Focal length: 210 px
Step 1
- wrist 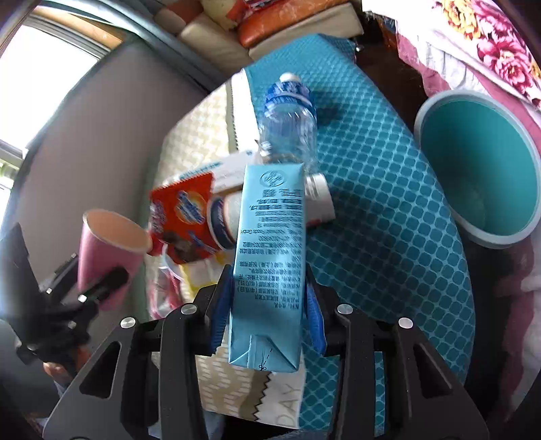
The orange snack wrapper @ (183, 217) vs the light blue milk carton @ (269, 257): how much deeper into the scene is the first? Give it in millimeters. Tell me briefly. Looks like 80 mm.
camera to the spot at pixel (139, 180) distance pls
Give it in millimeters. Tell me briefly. Close to 620 mm.
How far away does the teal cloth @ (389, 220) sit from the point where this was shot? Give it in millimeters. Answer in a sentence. It's roughly 163 mm from the lens.
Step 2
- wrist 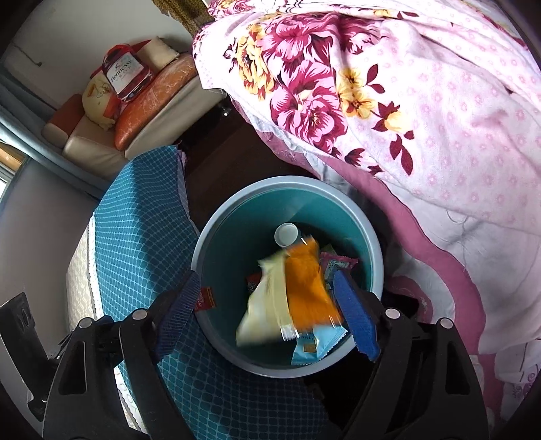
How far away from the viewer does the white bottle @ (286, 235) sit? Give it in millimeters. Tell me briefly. 344 mm from the camera.
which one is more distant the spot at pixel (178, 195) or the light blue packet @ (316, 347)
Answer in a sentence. It would be the spot at pixel (178, 195).
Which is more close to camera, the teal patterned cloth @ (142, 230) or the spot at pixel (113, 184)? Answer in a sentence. The teal patterned cloth @ (142, 230) is closer to the camera.
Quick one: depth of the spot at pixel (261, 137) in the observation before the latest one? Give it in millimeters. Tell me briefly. 209 mm or so.
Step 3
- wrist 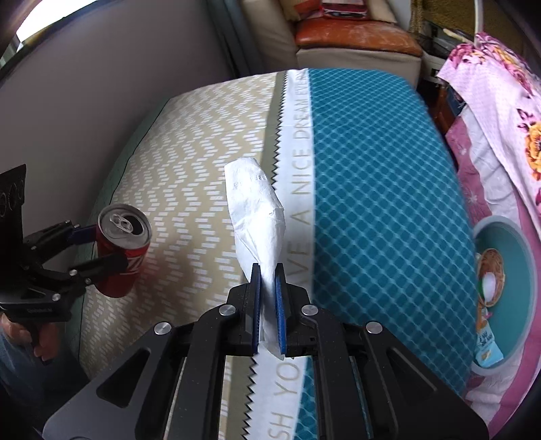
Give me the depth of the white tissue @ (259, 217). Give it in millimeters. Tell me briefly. 127 mm, roughly.
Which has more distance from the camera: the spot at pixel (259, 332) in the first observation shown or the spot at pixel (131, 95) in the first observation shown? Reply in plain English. Probably the spot at pixel (131, 95) in the first observation shown.
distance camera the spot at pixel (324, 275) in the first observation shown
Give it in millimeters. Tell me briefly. Estimated at 186 mm.
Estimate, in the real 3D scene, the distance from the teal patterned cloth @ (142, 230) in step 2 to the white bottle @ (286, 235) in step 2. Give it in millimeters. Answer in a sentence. It's about 230 mm.
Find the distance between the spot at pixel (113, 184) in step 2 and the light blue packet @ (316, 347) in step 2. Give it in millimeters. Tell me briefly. Best guess: 521 mm.
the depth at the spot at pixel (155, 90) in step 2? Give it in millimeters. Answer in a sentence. I'd say 841 mm.
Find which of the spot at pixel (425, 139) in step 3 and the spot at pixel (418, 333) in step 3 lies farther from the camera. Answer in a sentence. The spot at pixel (425, 139) in step 3 is farther.
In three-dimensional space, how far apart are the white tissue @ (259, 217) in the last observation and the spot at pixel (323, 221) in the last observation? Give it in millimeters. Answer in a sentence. The distance is about 82 mm.
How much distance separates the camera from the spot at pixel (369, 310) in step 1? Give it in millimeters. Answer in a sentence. It's roughly 152 mm from the lens.
